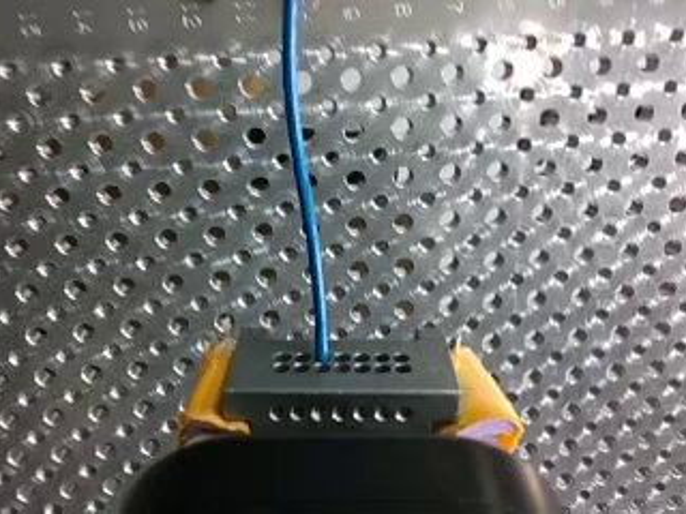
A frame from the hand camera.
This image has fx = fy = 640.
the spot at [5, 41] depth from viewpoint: 24.2 cm.
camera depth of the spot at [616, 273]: 29.2 cm.
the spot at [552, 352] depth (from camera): 30.3 cm.
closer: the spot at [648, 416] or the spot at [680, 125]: The spot at [680, 125].
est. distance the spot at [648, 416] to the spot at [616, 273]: 8.0 cm.
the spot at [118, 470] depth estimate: 30.0 cm.
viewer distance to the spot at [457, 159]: 27.0 cm.
